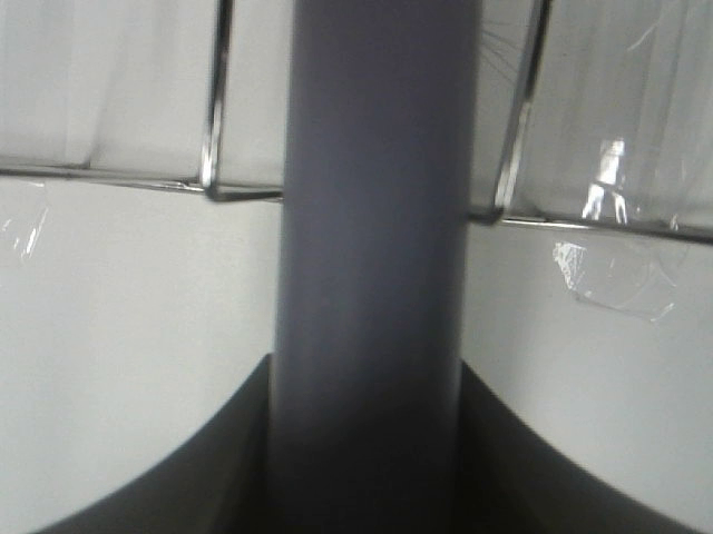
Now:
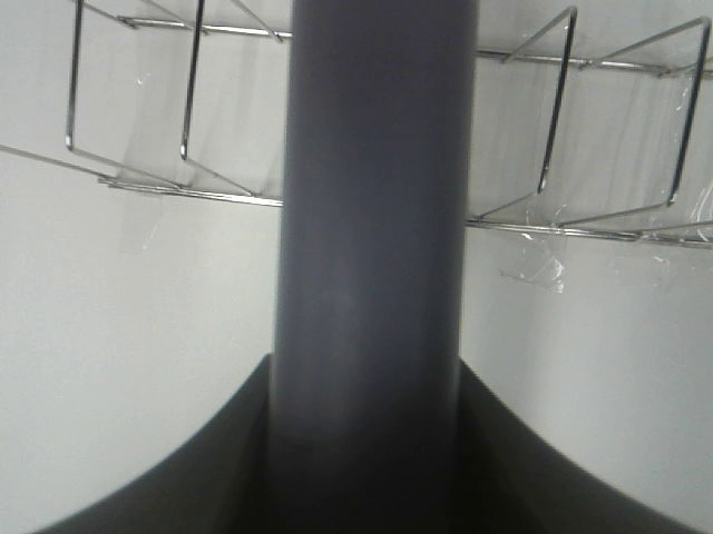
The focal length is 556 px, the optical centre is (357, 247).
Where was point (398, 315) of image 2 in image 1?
moved
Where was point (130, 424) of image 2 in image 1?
[36, 502]
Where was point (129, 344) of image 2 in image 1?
[22, 396]
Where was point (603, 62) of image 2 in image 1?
out of view
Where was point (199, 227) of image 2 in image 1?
[110, 228]
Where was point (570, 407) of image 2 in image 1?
[668, 488]
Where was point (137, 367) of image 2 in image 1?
[37, 428]
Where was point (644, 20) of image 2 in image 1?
out of view
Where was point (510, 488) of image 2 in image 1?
on the gripper
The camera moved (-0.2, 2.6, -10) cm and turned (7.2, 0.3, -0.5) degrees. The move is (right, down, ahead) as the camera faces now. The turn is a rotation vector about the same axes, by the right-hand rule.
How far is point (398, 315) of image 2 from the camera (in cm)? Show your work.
In image 1: it moved, so can't triangulate
Depth by eye ≈ 8.4 cm
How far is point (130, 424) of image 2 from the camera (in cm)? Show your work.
In image 1: (36, 502)
Lens distortion: small
Corrected for the turn = (36, 502) rotated by (-7.2, -0.3, 0.5) degrees = (7, 590)
Parallax in y = 590 - 424 = 166 px
Pixels from centre = 590 - 247 = 343 px
Depth = (focal length * move down - pixels from centre * move ahead) / parallax = (556 * 2.6 - 343 * (-10)) / 166 = (1445.6 - (-3430)) / 166 = 4875.6 / 166 = 29.4 cm
